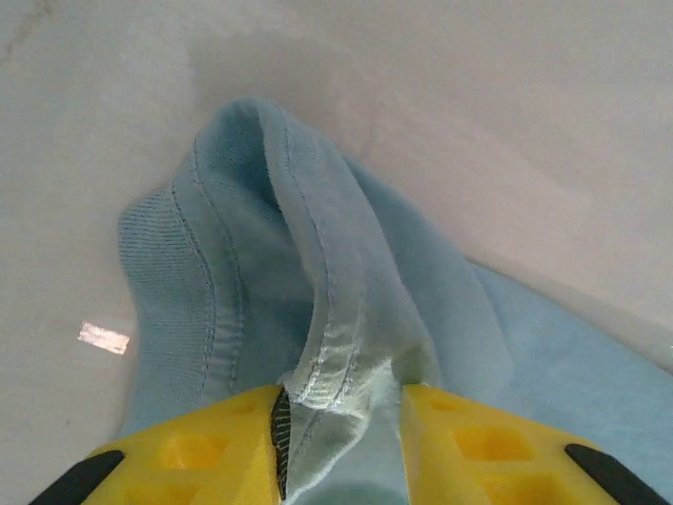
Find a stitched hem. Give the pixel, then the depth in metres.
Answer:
(326, 358), 0.085 metres

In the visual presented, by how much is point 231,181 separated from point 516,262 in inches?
3.26

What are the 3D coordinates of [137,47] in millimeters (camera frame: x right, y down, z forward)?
(-42, -43, 86)

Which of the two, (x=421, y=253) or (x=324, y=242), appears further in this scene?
(x=421, y=253)

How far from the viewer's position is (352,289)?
0.09 m

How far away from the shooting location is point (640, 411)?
0.15 metres

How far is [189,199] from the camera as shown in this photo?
9.5 cm

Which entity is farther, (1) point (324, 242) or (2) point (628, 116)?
(2) point (628, 116)

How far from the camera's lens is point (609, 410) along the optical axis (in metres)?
0.14

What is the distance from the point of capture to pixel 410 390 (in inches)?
3.37

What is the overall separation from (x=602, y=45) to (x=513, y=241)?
0.174 ft

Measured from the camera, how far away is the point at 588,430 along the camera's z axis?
144 millimetres

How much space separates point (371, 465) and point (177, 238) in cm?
9.0

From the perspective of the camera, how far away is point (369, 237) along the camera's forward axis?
92 millimetres

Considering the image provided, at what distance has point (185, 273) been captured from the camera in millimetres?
101

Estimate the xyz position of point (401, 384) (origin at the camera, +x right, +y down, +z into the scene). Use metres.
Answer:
(0.015, 0.030, 0.094)
